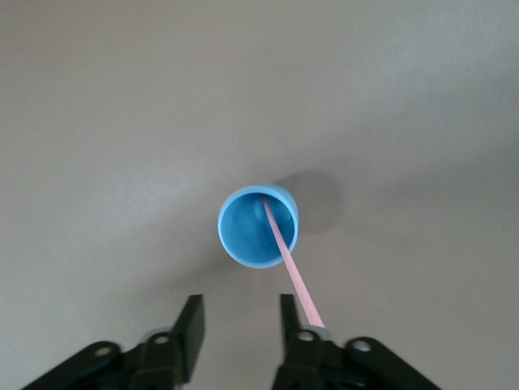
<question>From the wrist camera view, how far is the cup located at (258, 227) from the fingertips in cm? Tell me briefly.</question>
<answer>21.0 cm away.</answer>
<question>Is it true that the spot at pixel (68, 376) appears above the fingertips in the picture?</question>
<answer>No.</answer>
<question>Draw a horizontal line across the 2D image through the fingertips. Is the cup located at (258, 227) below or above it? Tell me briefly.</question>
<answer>In the 2D image, the cup located at (258, 227) is above the fingertips.</answer>
